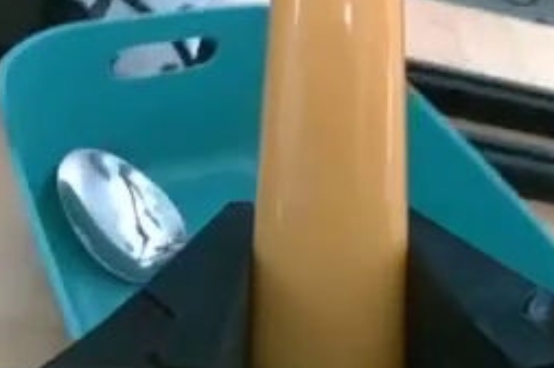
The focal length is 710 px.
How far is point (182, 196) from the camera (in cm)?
30.5
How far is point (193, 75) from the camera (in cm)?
29.6
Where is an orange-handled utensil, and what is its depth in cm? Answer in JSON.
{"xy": [331, 38], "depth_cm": 9.2}
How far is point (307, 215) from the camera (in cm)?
8.5
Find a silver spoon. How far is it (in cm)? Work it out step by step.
Position in the image: (121, 202)
Edge pixels: (81, 242), (150, 177)
Span in pixels = √((150 - 81)² + (242 - 177)²) = 95 px
True span ≈ 3.6 cm
Depth = focal length × true span / span in pixels = 710 × 3.6 / 95 = 26.9 cm
